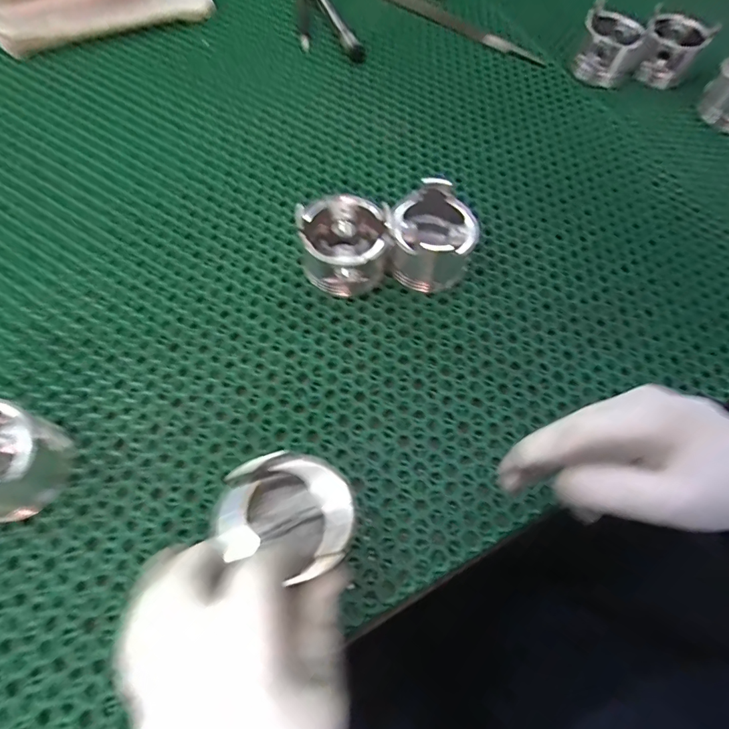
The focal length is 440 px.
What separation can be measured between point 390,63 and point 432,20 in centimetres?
10.4

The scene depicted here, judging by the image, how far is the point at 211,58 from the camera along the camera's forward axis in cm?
45.0

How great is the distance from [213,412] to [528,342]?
23.4cm

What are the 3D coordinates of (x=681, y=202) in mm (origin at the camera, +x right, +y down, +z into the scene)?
(290, -147, 397)

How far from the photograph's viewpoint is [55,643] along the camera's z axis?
24.0 cm

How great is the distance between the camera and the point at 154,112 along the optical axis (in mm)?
414

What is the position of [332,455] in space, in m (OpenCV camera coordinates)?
(-0.021, 0.061, 0.290)

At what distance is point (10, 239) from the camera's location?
0.350 meters

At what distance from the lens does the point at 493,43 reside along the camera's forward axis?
1.566ft

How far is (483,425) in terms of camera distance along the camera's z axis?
302mm

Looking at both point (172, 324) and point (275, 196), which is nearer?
point (172, 324)

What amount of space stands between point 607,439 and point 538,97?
0.401 metres

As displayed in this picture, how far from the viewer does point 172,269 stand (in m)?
0.346

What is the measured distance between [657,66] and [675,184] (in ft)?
0.527

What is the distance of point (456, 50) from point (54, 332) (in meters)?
0.476

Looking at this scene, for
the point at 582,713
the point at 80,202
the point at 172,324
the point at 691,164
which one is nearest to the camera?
the point at 582,713

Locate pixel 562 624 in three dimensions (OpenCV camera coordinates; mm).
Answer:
(126, 166, 273)

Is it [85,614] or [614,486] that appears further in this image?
[85,614]

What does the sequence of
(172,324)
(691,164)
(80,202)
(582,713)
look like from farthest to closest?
(691,164) → (80,202) → (172,324) → (582,713)

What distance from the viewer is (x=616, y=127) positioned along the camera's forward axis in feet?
1.448

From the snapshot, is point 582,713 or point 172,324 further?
point 172,324

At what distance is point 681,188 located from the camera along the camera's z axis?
0.404 meters

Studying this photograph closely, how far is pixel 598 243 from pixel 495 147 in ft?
0.448
